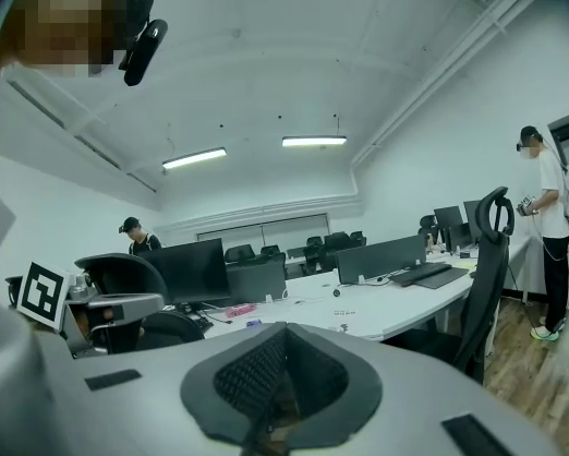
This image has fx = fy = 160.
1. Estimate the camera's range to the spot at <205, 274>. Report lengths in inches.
35.0 in or so.
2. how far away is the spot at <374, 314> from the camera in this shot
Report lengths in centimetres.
58.3 cm or so.
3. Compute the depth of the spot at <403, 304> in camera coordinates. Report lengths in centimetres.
59.1 cm from the camera.
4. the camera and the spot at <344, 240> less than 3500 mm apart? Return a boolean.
true
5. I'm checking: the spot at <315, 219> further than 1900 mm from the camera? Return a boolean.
true
